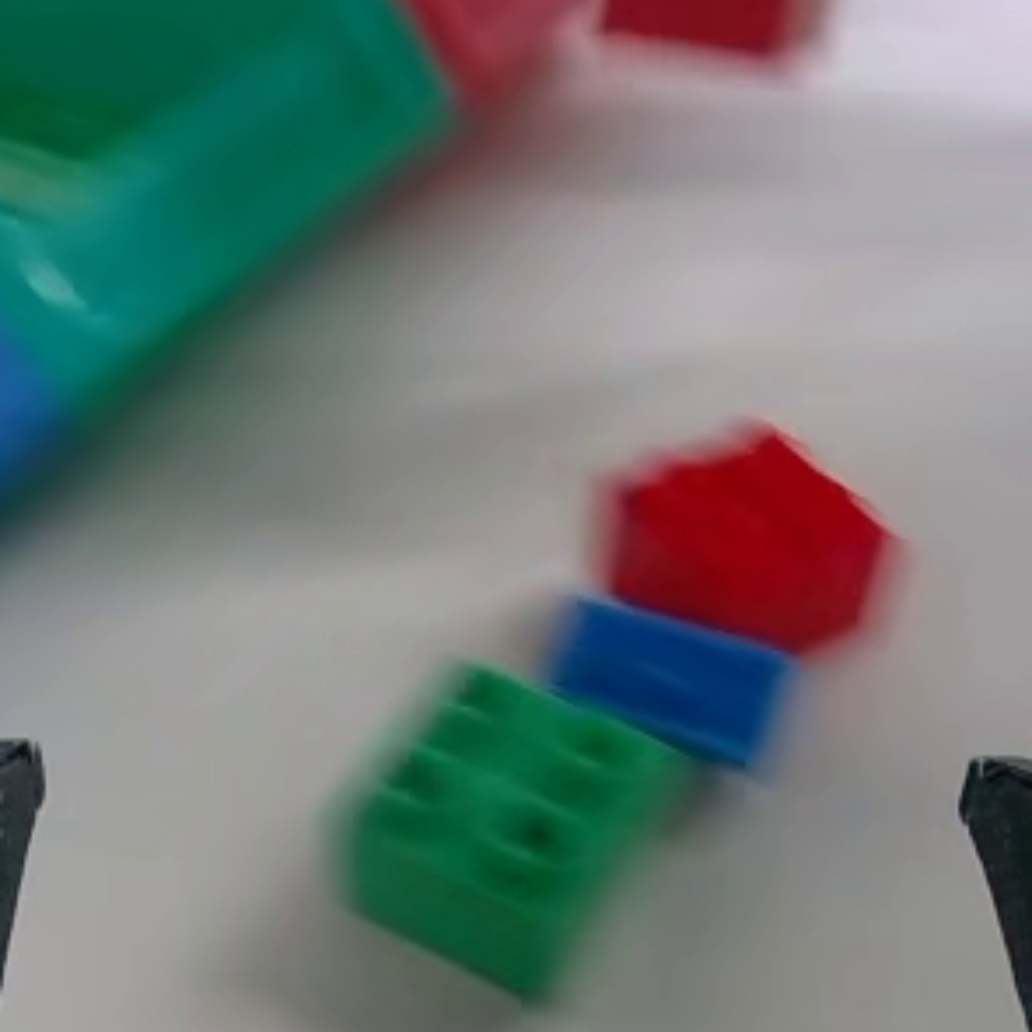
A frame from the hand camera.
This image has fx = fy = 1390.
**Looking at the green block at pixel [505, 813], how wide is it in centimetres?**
roughly 3.1 centimeters

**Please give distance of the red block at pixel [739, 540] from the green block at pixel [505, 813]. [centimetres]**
roughly 6.3 centimeters

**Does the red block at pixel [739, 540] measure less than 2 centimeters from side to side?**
nope

